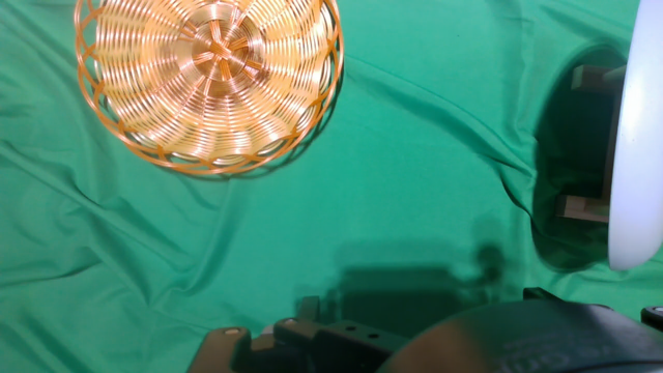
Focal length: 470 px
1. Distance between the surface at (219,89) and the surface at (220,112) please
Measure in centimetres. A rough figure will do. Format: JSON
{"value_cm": 2}
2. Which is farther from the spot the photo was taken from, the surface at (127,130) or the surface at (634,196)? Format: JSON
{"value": "surface at (127,130)"}
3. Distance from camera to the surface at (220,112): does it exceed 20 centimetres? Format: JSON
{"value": true}
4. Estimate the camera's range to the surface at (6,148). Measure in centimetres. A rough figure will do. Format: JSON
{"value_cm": 42}
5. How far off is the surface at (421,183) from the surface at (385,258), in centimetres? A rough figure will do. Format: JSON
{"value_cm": 7}
